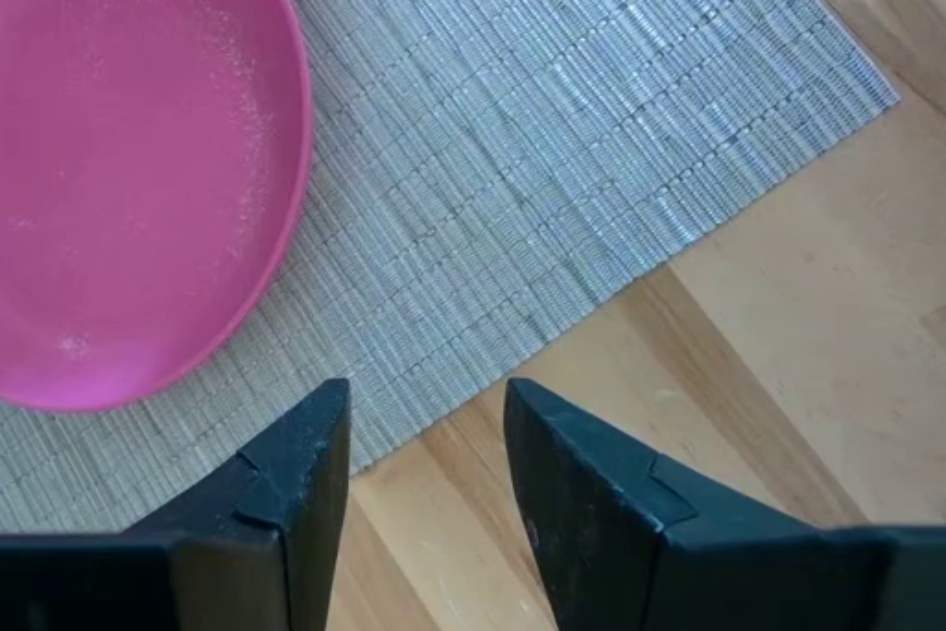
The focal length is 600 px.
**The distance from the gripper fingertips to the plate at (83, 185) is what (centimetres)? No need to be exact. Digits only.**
19

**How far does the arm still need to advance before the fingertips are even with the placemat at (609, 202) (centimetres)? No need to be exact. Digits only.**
9

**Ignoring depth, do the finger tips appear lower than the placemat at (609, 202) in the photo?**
yes

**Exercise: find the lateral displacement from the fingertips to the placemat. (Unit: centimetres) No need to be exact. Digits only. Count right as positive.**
6

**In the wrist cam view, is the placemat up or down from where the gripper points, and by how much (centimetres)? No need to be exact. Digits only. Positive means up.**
2

